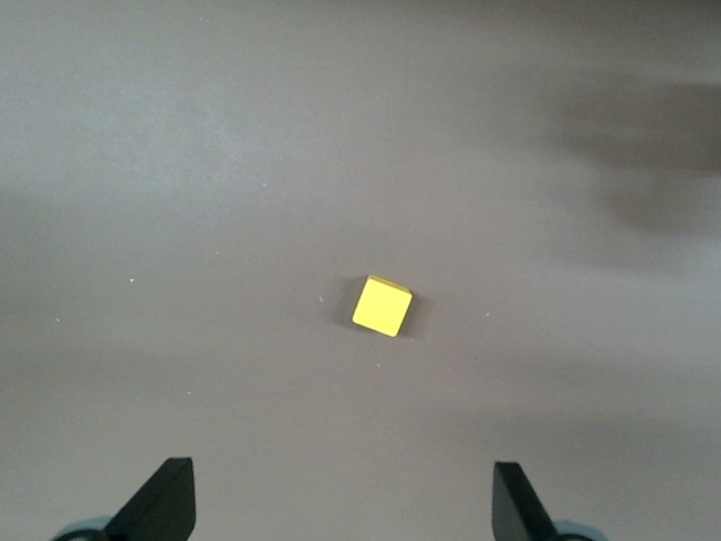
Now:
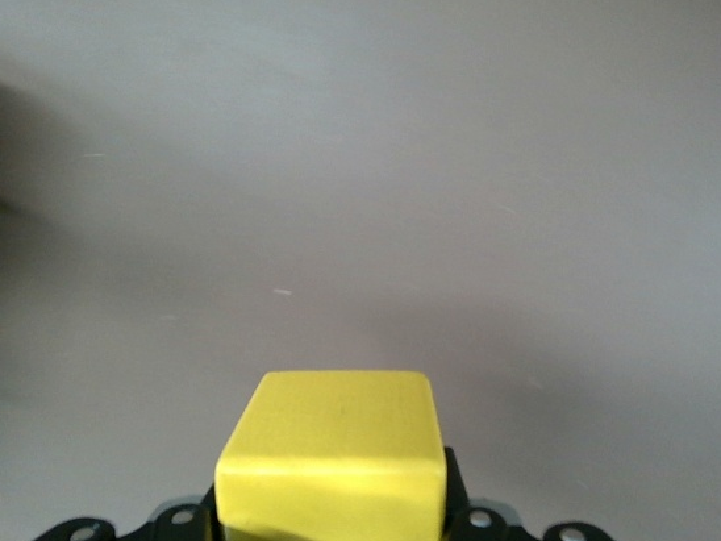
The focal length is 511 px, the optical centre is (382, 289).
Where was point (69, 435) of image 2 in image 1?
[3, 435]
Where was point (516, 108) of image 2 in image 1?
[241, 120]
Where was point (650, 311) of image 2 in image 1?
[375, 230]
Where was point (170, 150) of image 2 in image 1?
[24, 208]
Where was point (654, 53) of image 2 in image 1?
[317, 62]
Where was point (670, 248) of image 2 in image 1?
[372, 184]
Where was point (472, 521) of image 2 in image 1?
on the gripper
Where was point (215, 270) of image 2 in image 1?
[76, 283]
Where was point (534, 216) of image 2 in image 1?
[276, 187]
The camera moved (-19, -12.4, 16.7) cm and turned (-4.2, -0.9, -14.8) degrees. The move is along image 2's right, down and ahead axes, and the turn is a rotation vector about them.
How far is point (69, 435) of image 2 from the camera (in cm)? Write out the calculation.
Same point in image 1: (3, 435)
Lens distortion: small
Without the rotation = (3, 435) rotated by (4.2, 0.9, 14.8) degrees = (0, 297)
Disparity in y = 297 - 435 = -138 px
Pixels from centre = 297 - 289 = 8 px
Depth = (focal length × move down - pixels from centre × move ahead) / disparity = (511 × (-12.4) - 8 × 16.7) / (-138) = (-6336.4 - 133.6) / (-138) = -6470 / (-138) = 46.9 cm
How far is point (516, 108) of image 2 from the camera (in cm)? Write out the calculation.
Same point in image 1: (241, 120)
Lens distortion: small
Without the rotation = (241, 120) rotated by (4.2, 0.9, 14.8) degrees = (299, 48)
Disparity in x = 299 - 516 = -217 px
Pixels from centre = 299 - 382 = -83 px
Depth = (focal length × move right - pixels from centre × move ahead) / disparity = (511 × (-19) - (-83) × 16.7) / (-217) = (-9709 - (-1386.1)) / (-217) = -8322.9 / (-217) = 38.4 cm
